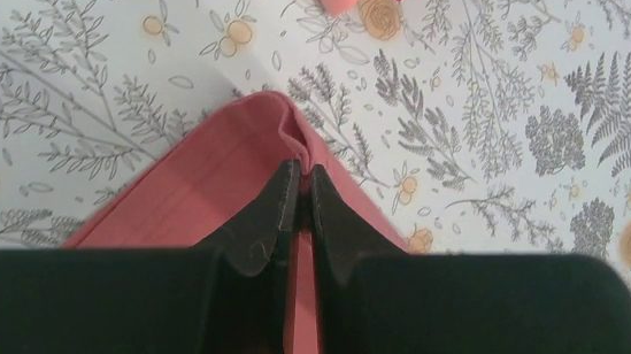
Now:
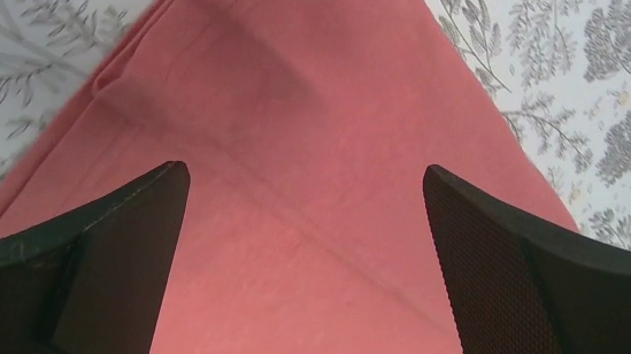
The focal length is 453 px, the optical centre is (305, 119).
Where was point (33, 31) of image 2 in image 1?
[124, 125]
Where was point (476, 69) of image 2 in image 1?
[443, 162]
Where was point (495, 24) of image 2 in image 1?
[452, 127]
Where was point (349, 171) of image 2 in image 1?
hidden
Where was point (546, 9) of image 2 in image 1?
[490, 116]
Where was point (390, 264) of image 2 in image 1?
hidden
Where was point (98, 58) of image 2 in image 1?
[164, 145]
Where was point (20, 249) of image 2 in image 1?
on the gripper
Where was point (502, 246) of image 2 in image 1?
on the gripper
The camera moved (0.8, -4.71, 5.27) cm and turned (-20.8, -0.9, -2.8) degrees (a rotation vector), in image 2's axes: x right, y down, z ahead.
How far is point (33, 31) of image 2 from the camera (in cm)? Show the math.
Same point in image 1: (124, 125)
Lens distortion: small
Corrected for the turn = (124, 125) rotated by (20.8, 0.9, 2.8) degrees = (124, -55)
Disparity in x = 124 - 33 = 91 px
Pixels from centre = 124 - 305 = -181 px
Depth = (focal length · move right - pixels from centre · move ahead) / disparity = (453 · 0.8 - (-181) · 5.27) / 91 = (362.4 - (-953.87)) / 91 = 1316.27 / 91 = 14.5 cm
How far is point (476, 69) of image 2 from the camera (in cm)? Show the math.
Same point in image 1: (443, 162)
Lens distortion: small
Corrected for the turn = (443, 162) rotated by (20.8, 0.9, 2.8) degrees = (457, 2)
Disparity in y = 2 - 69 = -67 px
Pixels from centre = 2 - 119 = -117 px
Depth = (focal length · move down - pixels from centre · move ahead) / disparity = (453 · (-4.71) - (-117) · 5.27) / (-67) = (-2133.63 - (-616.59)) / (-67) = -1517.04 / (-67) = 22.6 cm
